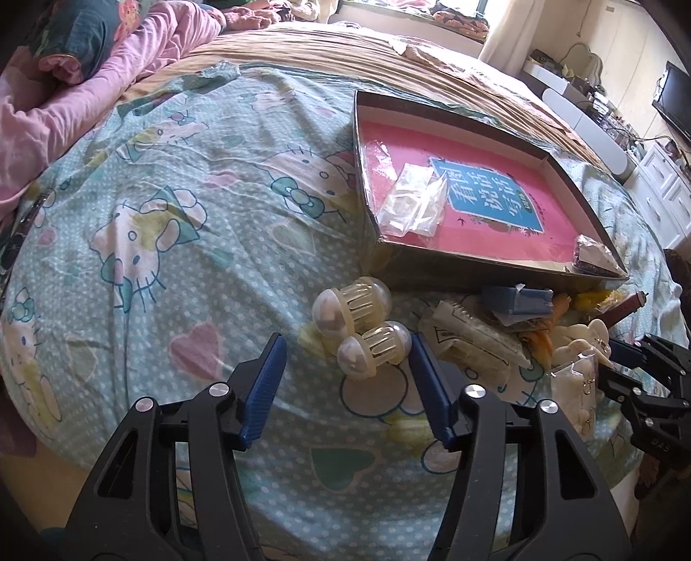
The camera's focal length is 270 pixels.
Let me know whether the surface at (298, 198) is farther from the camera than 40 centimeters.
Nope.
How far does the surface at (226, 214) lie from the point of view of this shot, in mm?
166 millimeters.
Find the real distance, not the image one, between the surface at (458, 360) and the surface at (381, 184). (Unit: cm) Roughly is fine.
15 centimeters.
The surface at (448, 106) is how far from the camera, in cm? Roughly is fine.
37 centimeters.
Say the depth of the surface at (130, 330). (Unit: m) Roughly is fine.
0.11 meters.
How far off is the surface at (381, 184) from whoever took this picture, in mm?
206 millimeters.
